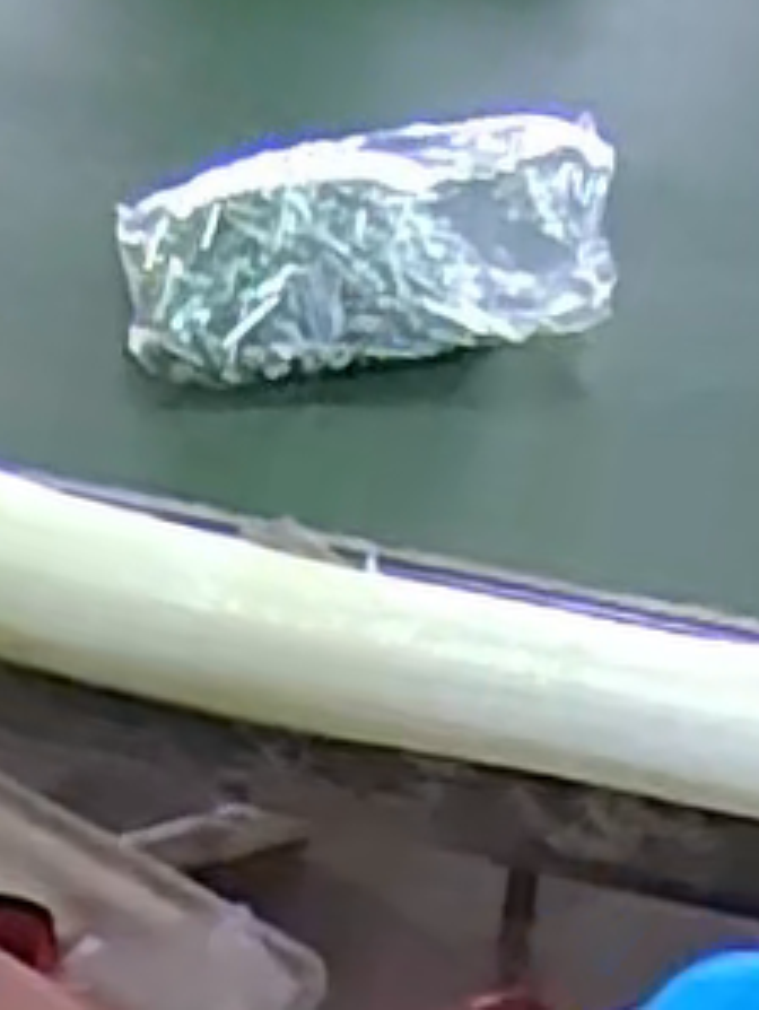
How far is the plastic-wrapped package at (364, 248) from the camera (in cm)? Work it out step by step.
Edge pixels: (123, 286), (606, 213)
Physical size ≈ 26.1 cm
Size in the image = √((606 − 123)² + (286 − 213)²) = 488 px
Focal length ≈ 2100 px
Distance = focal length × physical size / size in the image = 2100 × 26.1 / 488 = 112.3 cm
